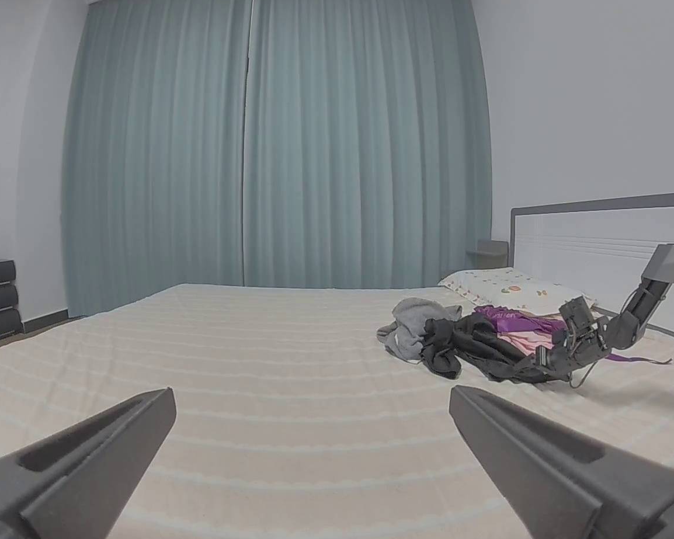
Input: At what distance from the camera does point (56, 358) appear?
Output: Approx. 566mm
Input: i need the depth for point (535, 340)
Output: Approx. 711mm
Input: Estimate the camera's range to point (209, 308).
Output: Approx. 1181mm
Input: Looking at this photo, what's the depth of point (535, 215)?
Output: Approx. 1435mm
